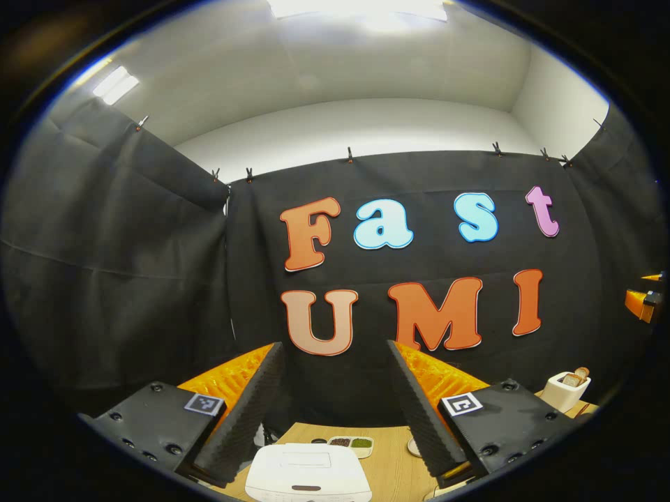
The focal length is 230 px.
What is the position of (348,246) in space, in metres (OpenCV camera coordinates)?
(0.052, -0.019, 0.843)

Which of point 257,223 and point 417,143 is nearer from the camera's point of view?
point 257,223

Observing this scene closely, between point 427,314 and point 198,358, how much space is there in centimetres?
84.8

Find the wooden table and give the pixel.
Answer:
(396, 464)

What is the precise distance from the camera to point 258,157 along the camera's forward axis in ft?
4.061

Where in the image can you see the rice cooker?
[308, 474]

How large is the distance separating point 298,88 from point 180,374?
2073 millimetres

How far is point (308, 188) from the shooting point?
0.968 metres

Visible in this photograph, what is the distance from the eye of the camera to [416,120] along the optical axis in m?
1.237

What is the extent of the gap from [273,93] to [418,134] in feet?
3.785

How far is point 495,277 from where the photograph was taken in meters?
0.679

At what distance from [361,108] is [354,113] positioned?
0.313ft

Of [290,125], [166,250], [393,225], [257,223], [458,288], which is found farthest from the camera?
[290,125]

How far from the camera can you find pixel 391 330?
716 mm

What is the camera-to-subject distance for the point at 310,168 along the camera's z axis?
1.005 meters

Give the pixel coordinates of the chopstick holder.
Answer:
(564,392)

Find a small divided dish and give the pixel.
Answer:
(352, 444)

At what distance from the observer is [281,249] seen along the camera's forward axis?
2.959ft

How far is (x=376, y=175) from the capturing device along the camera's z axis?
3.009 feet

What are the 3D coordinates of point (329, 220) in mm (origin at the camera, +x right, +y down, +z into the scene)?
(-24, -140, 894)

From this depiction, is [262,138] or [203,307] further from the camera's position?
[262,138]
